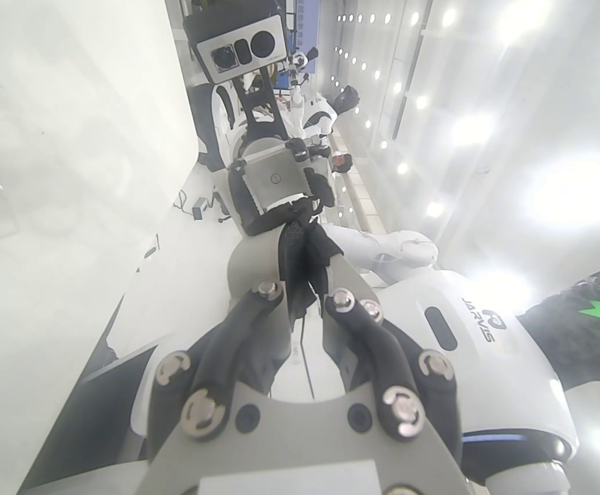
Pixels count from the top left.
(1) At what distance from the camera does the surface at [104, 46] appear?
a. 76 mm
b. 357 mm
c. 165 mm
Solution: b.
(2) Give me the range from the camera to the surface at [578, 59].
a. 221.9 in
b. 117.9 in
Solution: b.
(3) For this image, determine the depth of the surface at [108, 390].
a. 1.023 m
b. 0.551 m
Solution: b.
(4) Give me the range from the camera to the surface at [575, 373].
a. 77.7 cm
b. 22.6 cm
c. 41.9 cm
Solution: c.
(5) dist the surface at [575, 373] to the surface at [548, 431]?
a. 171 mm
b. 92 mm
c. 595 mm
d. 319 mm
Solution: a.
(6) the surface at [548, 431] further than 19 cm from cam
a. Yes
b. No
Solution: a.
